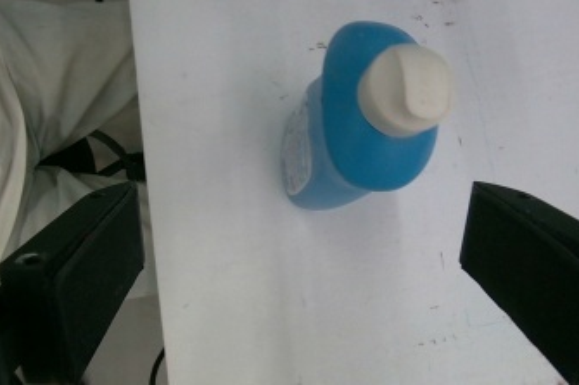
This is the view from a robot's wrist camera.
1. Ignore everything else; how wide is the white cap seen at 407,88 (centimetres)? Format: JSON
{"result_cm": 3.2}
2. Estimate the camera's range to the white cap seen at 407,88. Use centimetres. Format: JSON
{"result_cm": 12.5}
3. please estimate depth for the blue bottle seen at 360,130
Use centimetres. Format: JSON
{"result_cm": 15.0}
